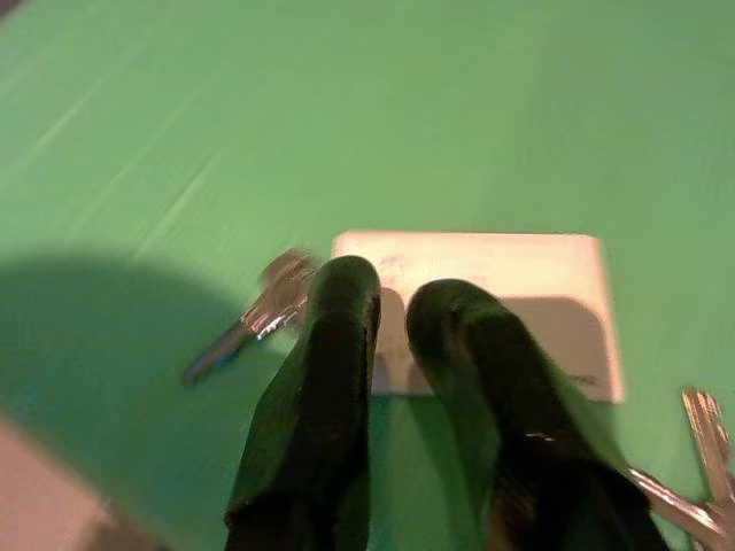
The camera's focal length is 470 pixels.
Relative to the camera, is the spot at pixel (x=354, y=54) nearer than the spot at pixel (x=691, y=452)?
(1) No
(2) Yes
1
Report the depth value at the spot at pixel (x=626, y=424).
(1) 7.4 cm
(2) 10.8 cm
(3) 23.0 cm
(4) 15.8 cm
2
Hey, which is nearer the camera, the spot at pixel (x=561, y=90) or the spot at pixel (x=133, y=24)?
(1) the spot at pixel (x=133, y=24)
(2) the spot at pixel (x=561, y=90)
2
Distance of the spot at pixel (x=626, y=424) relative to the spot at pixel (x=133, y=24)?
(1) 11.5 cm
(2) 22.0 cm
2
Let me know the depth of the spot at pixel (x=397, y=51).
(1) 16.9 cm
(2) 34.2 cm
1
